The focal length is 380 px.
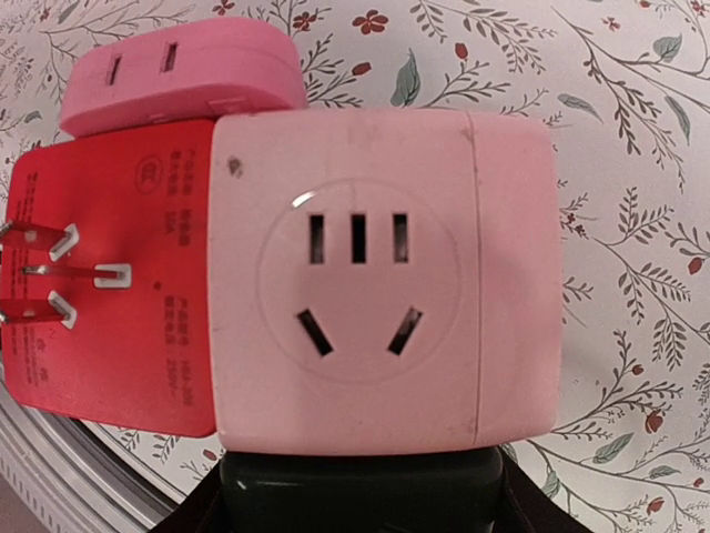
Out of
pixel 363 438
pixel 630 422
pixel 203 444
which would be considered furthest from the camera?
pixel 203 444

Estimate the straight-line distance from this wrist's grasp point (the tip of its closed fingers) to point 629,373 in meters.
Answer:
0.135

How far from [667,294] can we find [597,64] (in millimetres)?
118

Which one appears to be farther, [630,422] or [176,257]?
[630,422]

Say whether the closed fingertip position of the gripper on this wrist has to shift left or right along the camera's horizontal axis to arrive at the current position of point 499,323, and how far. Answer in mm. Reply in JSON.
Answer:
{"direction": "right", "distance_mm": 21}

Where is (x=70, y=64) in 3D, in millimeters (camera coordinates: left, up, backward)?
(219, 153, -204)

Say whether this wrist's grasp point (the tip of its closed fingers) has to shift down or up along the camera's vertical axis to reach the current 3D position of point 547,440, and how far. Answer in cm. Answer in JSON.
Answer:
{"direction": "down", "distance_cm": 2.8}

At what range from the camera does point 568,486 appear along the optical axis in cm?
14.3

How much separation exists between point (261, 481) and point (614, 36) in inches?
9.41

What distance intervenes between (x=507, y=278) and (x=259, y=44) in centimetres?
6.0

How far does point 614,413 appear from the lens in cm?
14.1

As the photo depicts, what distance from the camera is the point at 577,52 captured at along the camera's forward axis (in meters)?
0.148

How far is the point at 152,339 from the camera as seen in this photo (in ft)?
0.201

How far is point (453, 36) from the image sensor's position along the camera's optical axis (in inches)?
6.23

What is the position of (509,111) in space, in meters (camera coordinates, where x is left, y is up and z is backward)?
(-0.070, 0.070, -0.154)

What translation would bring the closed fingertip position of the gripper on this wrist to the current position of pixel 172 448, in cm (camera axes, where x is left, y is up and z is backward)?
(10.4, -5.0, -8.4)

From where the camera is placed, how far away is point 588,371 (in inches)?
5.69

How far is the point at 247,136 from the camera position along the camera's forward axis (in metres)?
0.057

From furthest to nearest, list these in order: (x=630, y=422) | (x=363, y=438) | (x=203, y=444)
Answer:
(x=203, y=444) > (x=630, y=422) > (x=363, y=438)

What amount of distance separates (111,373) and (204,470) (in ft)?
0.489

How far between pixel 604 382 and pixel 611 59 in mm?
161

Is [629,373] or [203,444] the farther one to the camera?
[203,444]

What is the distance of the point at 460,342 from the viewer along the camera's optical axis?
0.184 ft

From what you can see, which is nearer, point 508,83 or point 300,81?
point 300,81

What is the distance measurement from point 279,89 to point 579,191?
0.141m

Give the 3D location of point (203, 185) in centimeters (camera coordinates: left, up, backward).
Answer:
(2.7, 1.4, -6.3)

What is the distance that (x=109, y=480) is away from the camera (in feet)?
0.614
